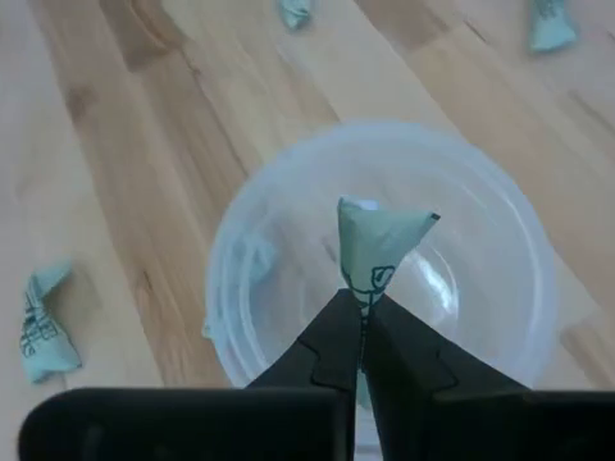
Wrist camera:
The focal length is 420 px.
**quick check: the spot at pixel x=595, y=406 or the spot at pixel x=168, y=215 closer to cam?**
the spot at pixel x=595, y=406

**Please determine how far apart the spot at pixel x=168, y=215 and the spot at pixel x=85, y=97 are. A rough figure will do.**
about 4 inches

**Is it the case that the spot at pixel x=450, y=313 is closer to the camera than the spot at pixel x=85, y=97? True or false?**
true

**Compute the depth of the spot at pixel x=363, y=31 in camera coordinates. A rough figure will do.**
about 9 inches

**Please tell me the depth of the spot at pixel x=117, y=284 as seen from the camera. A rough figure will do.**
about 8 inches

**What's the straight distance from the spot at pixel x=450, y=313 over to the spot at pixel x=363, y=31? A rough figure will do.**
about 6 inches

